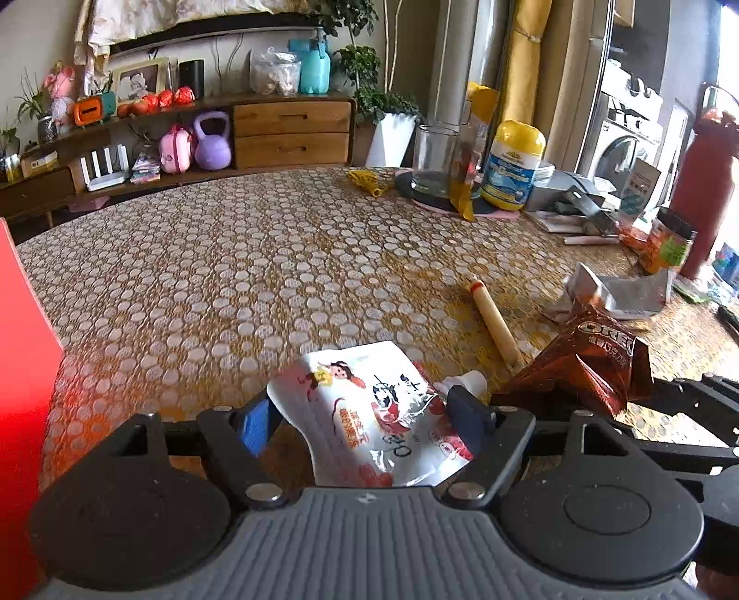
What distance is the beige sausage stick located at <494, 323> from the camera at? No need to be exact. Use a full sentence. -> Looking through the camera, the beige sausage stick located at <494, 323> is about 214 mm away.
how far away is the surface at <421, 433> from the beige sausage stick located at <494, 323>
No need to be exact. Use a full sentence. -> Going straight from the beige sausage stick located at <494, 323> to the surface at <421, 433> covers 117 mm.
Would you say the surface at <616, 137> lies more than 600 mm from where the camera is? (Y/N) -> Y
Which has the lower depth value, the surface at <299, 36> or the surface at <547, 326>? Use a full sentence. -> When the surface at <299, 36> and the surface at <547, 326> are compared by distance to the camera, the closer is the surface at <547, 326>.
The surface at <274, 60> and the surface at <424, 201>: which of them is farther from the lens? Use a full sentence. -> Looking at the surface at <274, 60> and the surface at <424, 201>, the one further back is the surface at <274, 60>.
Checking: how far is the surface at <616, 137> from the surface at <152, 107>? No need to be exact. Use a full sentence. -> In the real scene, the surface at <616, 137> and the surface at <152, 107> are separated by 2131 mm, point to point.
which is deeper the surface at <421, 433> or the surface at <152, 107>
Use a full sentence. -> Between the surface at <152, 107> and the surface at <421, 433>, the one that lies farther from the camera is the surface at <152, 107>.
